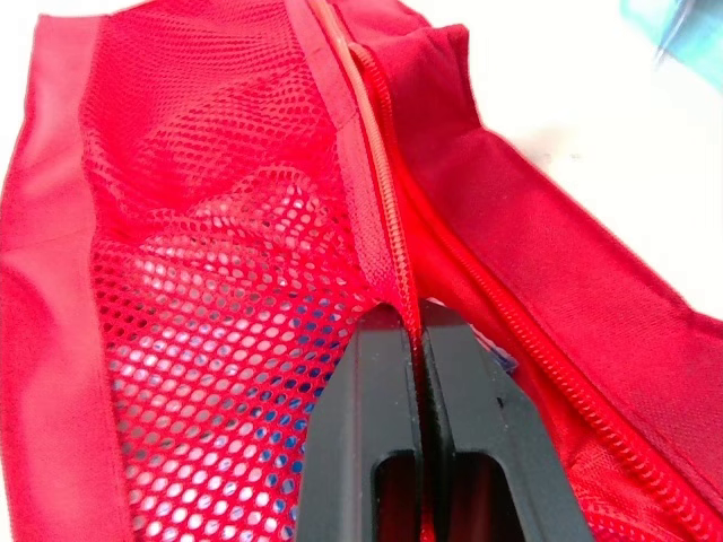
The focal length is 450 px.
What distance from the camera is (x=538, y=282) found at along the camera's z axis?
11.2 centimetres

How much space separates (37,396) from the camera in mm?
108

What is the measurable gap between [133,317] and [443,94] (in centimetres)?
10.9

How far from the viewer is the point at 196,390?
10.1 centimetres

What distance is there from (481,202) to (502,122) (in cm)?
4.4

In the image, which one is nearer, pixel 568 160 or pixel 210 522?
pixel 210 522

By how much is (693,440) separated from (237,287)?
0.102 metres

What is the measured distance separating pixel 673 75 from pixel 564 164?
0.173 ft

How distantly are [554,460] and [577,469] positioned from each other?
0.132ft

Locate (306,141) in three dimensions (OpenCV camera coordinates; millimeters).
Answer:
(-16, -38, 129)

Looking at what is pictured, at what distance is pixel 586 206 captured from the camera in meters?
0.132

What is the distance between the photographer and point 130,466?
0.095m

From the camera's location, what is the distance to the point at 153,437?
9.7 cm

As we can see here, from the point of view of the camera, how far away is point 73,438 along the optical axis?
0.328 ft

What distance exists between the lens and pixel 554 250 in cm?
11.7

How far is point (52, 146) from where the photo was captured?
6.28 inches

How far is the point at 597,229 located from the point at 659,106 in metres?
0.062

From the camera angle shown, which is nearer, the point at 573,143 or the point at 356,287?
the point at 356,287

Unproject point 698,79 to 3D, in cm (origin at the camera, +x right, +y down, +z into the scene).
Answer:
(11.1, -6.4, 14.5)

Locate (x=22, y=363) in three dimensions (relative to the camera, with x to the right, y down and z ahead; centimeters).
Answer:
(-9.0, 2.4, 11.6)
